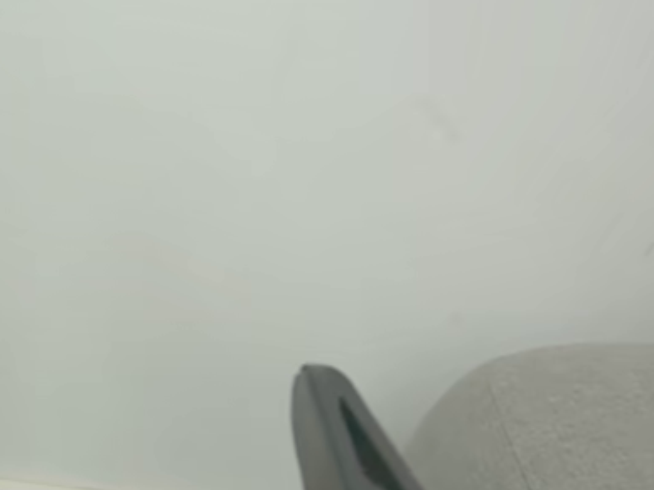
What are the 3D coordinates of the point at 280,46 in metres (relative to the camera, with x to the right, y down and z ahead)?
(-0.034, -0.137, 0.590)

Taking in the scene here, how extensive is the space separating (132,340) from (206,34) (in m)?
0.252

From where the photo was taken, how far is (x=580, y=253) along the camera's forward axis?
656 millimetres

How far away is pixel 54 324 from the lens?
0.658 meters

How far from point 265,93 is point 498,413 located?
0.904 feet

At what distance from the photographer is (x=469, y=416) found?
0.490 meters

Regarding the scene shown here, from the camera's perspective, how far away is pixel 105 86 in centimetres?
59.1

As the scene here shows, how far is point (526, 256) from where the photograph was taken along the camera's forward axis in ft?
2.150

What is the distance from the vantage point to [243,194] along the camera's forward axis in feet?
2.058

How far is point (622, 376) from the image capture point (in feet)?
1.567

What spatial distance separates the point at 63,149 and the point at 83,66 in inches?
2.51

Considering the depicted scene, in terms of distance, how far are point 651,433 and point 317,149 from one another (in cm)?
30.0

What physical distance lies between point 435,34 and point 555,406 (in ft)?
0.880

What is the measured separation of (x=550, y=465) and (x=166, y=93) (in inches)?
14.14

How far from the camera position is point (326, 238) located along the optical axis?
25.29 inches

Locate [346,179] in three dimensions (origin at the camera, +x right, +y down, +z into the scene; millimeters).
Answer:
(11, -48, 627)

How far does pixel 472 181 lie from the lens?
63.3cm

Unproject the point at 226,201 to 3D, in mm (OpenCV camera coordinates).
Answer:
(-77, -34, 628)
